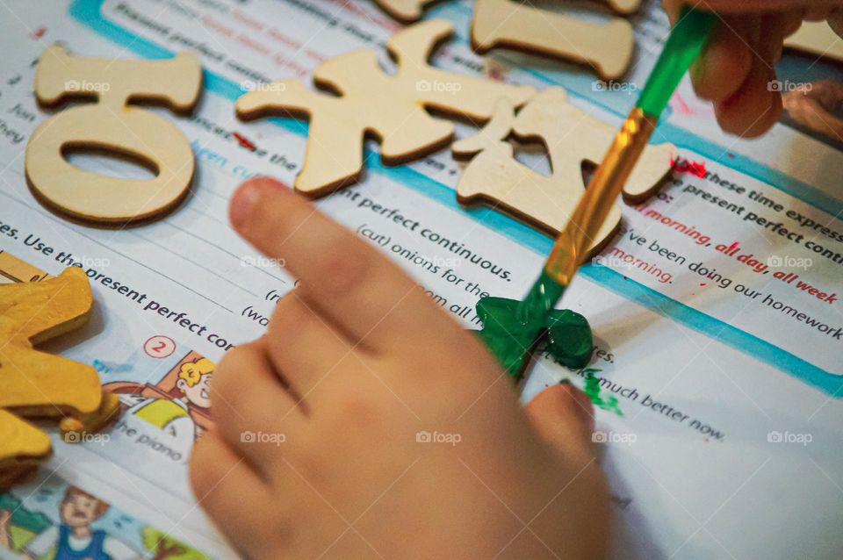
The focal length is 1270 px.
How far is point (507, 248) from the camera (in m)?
0.272
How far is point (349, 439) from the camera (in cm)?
21.1
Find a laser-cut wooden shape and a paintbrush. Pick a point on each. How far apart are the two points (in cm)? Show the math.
Laser-cut wooden shape: at (378, 106), depth ~ 29.3 cm
Paintbrush: at (590, 216), depth ~ 24.4 cm
Offset across the image ~ 5.1 cm
Depth offset = 29.3 - 24.4 = 4.9 cm
Distance = sqrt(offset across the image**2 + depth offset**2) = sqrt(5.1**2 + 4.9**2) = 7.1 cm
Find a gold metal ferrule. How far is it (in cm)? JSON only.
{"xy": [599, 197], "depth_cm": 24.2}
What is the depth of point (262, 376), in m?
0.223
